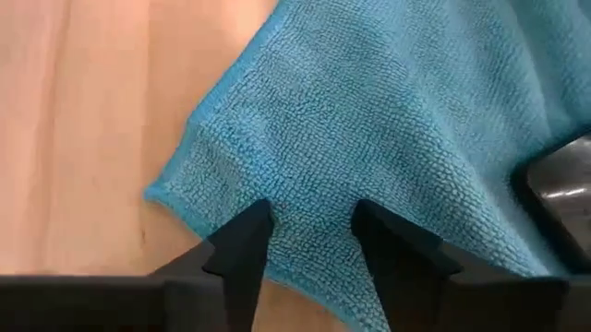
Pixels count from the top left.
Left or right: which way must the jaws travel to line up with the black phone? Answer: right
How far must I push the gripper forward so the fingertips line up with the cloth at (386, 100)? Answer: 0.018 metres
Gripper needs to go left or right to reach the cloth? Answer: right
Range to the black phone? Answer: 0.106 metres
